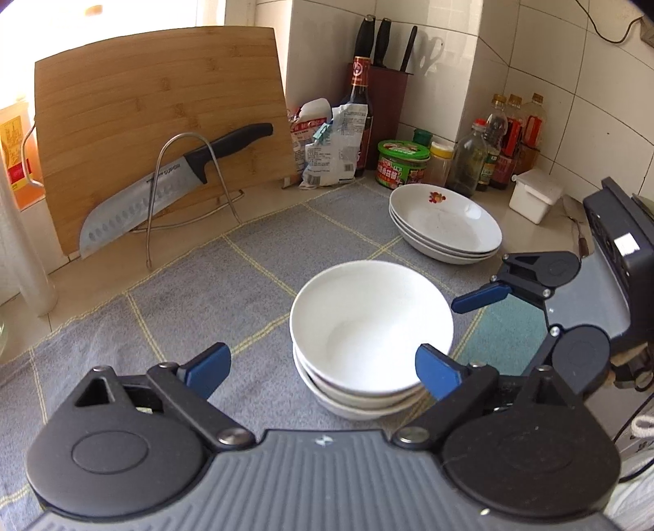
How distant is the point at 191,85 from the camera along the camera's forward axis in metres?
0.311

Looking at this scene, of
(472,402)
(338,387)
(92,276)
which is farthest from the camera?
(92,276)

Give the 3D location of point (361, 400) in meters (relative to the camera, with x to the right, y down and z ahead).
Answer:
(0.022, 0.077, 0.176)

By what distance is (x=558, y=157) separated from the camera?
2.312 feet

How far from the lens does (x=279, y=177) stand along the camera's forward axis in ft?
1.438

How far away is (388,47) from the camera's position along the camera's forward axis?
1.733ft

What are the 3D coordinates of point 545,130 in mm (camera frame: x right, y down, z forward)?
(696, -455, 698)

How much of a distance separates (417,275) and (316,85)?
489 millimetres

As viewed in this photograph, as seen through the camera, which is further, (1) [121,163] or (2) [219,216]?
(2) [219,216]

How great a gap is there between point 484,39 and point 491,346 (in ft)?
1.995

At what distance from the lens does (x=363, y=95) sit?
49.4 cm

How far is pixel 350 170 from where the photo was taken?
0.536 metres

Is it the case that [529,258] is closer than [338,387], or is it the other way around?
[338,387]

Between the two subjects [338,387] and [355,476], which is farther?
[338,387]

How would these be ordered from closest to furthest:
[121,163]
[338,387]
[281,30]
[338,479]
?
[338,479] → [338,387] → [121,163] → [281,30]

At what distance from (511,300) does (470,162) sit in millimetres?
323

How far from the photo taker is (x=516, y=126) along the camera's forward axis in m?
0.569

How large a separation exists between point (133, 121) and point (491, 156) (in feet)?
2.233

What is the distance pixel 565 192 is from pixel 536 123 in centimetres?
25.7

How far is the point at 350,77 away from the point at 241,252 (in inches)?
15.87

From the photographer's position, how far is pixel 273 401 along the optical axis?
0.237 meters

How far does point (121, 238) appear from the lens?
0.375 metres

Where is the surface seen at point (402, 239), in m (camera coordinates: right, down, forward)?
(0.113, -0.051, 0.437)
